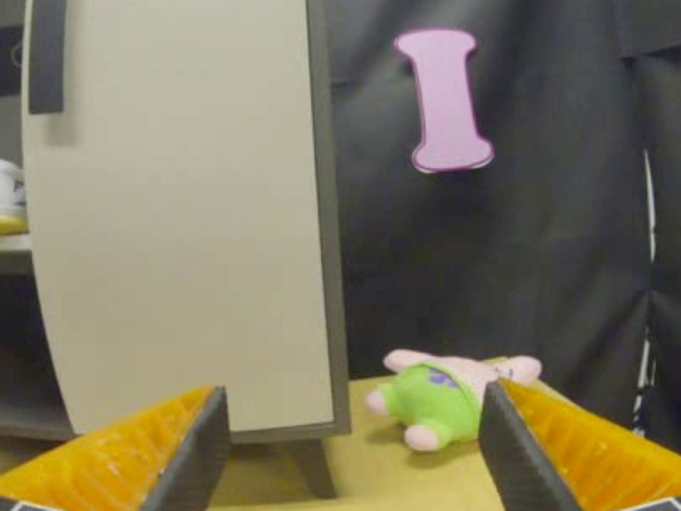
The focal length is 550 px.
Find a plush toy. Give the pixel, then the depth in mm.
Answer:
(446, 397), 661 mm

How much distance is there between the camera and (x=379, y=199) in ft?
3.164

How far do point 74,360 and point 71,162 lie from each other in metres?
0.199

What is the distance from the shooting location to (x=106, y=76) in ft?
1.277

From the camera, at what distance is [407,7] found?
90.8cm

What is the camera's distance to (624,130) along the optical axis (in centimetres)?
98.8

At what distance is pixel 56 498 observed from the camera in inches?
3.52

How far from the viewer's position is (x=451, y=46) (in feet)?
3.004

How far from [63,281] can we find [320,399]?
257 millimetres

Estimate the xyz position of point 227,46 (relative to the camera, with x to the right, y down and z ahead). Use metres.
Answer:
(-0.094, -0.194, 0.406)

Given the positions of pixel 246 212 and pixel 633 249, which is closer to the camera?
pixel 246 212

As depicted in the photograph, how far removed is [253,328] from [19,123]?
51.2cm

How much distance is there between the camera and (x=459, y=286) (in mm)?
1017

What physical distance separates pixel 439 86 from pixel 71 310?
768 millimetres

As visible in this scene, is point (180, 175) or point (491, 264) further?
point (491, 264)

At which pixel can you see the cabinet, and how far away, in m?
[177,69], 0.401 m

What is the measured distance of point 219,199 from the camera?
1.417 ft

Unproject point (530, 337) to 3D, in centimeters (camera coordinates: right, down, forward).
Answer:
(39.1, 20.1, 106.1)

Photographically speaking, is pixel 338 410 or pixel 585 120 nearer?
pixel 338 410
